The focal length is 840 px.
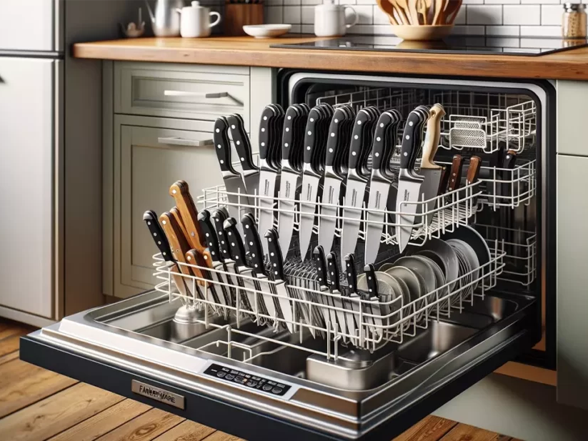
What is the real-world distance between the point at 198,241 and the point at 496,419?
0.92m

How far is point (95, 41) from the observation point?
8.57 ft

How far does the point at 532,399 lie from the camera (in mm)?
2011

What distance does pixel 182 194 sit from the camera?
1669 millimetres

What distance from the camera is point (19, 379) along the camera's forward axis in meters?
2.41

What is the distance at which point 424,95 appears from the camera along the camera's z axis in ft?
7.58

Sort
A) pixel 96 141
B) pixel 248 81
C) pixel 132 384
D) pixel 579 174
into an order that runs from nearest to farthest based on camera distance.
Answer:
1. pixel 132 384
2. pixel 579 174
3. pixel 248 81
4. pixel 96 141

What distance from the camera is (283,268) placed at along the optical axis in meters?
1.54

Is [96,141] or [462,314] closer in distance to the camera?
[462,314]

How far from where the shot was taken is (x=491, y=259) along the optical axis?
1.80 metres

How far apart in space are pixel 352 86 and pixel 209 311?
84cm

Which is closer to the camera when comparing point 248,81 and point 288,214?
point 288,214

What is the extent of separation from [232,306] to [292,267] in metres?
0.15

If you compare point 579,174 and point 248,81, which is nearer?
point 579,174

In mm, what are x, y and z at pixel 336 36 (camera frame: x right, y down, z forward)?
(136, -583, 2653)

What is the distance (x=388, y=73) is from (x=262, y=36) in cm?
80

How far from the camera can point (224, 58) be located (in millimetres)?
2192

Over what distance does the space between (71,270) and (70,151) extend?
368 mm

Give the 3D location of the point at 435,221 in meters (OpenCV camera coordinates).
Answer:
(0.30, 0.00, 1.76)

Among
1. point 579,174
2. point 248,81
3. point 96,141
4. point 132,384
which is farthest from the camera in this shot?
point 96,141

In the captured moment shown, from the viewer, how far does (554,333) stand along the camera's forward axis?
1838 mm

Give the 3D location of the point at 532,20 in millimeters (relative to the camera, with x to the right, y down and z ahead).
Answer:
(692, -580, 2416)

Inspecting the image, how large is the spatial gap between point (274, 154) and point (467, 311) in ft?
1.95
